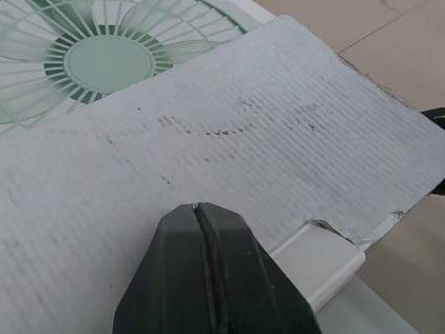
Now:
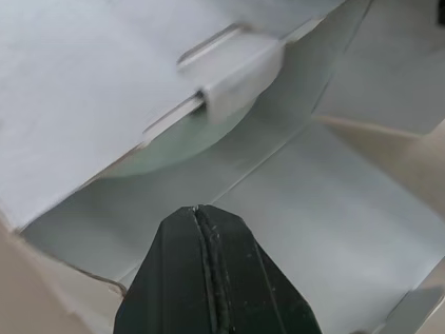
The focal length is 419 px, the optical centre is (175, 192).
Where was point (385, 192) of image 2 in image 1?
out of view
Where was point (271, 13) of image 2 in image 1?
[347, 206]
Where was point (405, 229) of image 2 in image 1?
out of view
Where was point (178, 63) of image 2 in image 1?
hidden
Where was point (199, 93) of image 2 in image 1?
hidden
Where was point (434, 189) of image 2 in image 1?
out of view
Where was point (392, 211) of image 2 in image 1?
out of view
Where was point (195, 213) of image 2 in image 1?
on the gripper
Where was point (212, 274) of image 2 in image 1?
on the gripper
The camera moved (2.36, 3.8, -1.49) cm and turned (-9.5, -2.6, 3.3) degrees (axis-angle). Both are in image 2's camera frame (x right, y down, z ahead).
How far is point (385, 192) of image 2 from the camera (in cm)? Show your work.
Match in image 1: out of view, so can't triangulate
Depth ~ 20.0 cm
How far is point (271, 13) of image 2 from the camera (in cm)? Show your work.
Match in image 1: (347, 206)
Lens distortion: small
Corrected for the turn = (347, 206) rotated by (9.5, 2.6, -3.3) degrees = (370, 125)
Shift in y = 125 - 13 = 112 px
Pixels from centre = 125 - 192 = -67 px
Depth = (focal length * move down - pixels from centre * move ahead) / shift = (419 * 3.8 - (-67) * (-1.49)) / 112 = (1592.2 - 99.83) / 112 = 1492.37 / 112 = 13.3 cm
